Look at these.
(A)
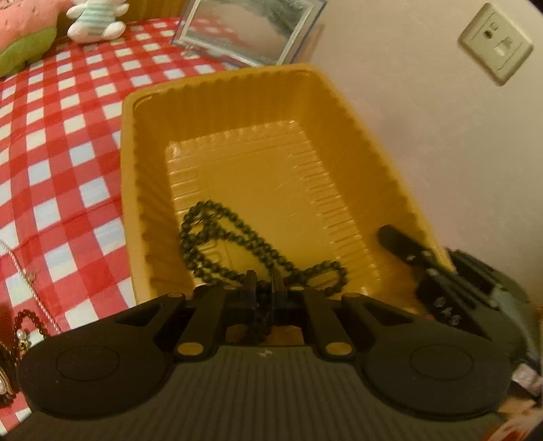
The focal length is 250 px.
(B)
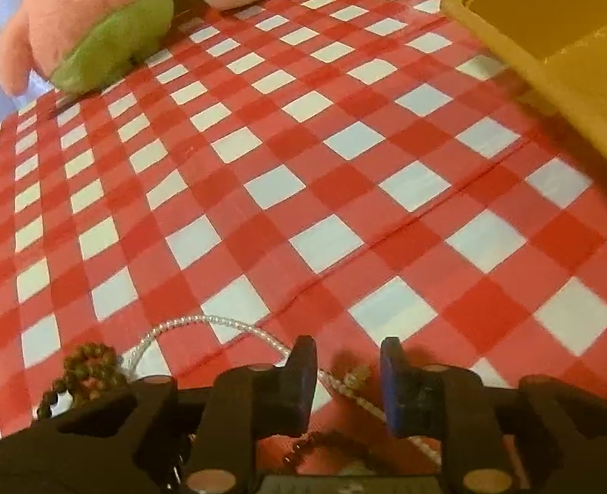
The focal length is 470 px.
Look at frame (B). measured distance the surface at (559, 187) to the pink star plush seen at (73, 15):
41.0 centimetres
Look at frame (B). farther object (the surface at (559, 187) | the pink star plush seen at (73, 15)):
the pink star plush seen at (73, 15)
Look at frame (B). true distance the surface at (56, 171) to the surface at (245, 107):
17.1 centimetres
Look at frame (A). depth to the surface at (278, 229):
22.5 centimetres
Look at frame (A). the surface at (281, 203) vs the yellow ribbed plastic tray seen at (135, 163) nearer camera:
the yellow ribbed plastic tray seen at (135, 163)
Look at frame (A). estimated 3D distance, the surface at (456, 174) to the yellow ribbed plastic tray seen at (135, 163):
37.7 centimetres
